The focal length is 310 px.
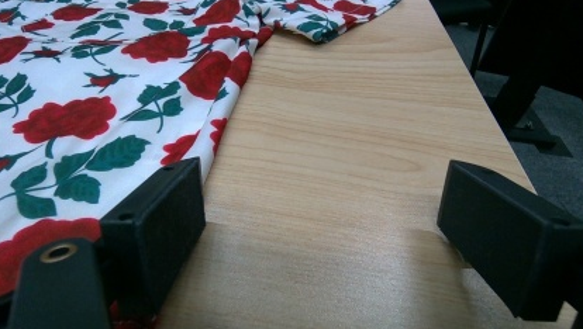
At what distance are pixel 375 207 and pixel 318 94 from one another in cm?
7.3

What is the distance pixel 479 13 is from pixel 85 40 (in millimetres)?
1204

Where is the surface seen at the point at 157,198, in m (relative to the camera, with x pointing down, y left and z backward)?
(0.008, 0.030, -0.067)

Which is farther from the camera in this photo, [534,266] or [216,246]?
[216,246]

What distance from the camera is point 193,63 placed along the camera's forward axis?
0.535ft

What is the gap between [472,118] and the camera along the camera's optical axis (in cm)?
15.3

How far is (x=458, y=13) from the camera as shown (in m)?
0.986

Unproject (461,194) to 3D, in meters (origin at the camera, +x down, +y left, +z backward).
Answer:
(0.008, -0.046, -0.083)

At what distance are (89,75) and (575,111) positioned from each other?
1.807m

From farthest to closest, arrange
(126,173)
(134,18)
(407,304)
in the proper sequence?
1. (134,18)
2. (126,173)
3. (407,304)

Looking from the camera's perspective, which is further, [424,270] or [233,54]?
[233,54]

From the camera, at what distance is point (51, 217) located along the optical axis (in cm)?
10.2

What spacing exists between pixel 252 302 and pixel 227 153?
0.062 m

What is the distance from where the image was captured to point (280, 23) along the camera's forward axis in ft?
0.668

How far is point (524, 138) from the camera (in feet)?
3.786

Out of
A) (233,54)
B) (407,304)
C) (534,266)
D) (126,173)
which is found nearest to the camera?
(534,266)

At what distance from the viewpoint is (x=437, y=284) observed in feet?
0.307

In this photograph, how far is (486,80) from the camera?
1.505 m

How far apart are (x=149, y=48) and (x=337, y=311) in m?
0.165

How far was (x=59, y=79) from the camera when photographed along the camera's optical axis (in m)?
0.154

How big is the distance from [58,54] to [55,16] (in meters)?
0.075

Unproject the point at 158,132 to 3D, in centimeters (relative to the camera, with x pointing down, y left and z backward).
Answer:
(-1.3, 5.7, -13.0)

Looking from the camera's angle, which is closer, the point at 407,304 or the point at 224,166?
the point at 407,304
